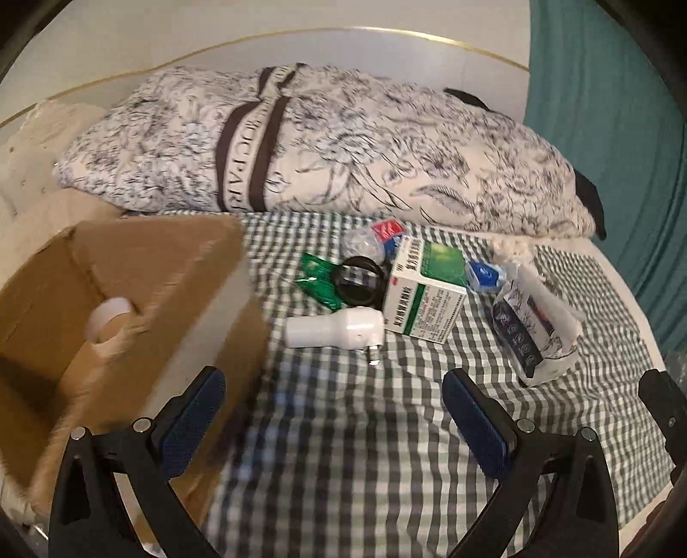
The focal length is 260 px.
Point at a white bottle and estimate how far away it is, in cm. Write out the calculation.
Location: (335, 328)
Edges: (286, 318), (384, 338)
Size in pixels = √((384 - 286)² + (338 - 318)²) = 100 px
True size ≈ 9.9 cm
Depth = focal length · true size / size in pixels = 260 · 9.9 / 100 = 25.7 cm
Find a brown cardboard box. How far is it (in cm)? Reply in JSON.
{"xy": [141, 300], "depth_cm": 25.6}
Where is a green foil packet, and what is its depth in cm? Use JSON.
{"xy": [319, 278], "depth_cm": 32.1}
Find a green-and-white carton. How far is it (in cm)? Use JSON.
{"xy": [423, 292], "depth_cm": 24.2}
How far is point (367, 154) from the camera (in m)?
0.440
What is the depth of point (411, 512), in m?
0.146
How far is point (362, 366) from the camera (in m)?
0.256
